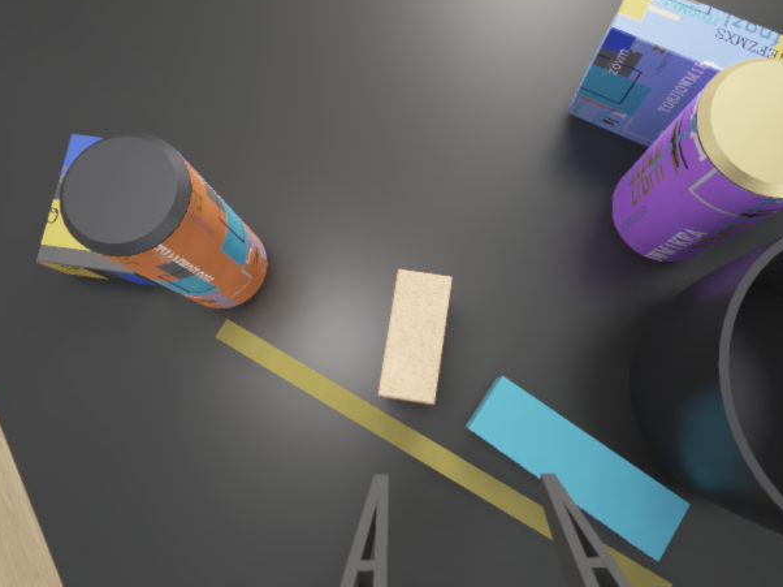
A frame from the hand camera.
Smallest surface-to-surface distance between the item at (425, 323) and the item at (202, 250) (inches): 3
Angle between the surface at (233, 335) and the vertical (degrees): 90
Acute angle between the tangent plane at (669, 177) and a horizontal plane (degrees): 90
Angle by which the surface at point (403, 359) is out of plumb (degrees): 90
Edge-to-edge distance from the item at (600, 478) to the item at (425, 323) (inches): 1
